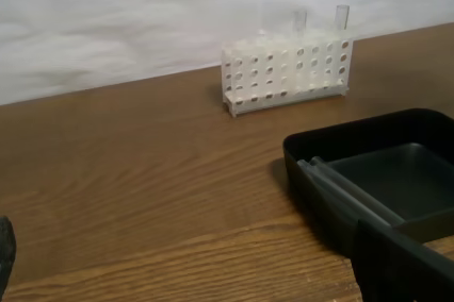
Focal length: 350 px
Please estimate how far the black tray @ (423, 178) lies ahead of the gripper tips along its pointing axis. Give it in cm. Roughly 22.3 cm ahead of the tips.
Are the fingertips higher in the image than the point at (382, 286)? Yes.
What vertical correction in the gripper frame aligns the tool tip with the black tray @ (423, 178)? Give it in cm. Shift 14.0 cm down.
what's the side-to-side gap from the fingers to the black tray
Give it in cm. 23.1 cm to the right, roughly.
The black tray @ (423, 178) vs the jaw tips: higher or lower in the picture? In the picture, the black tray @ (423, 178) appears higher than the jaw tips.
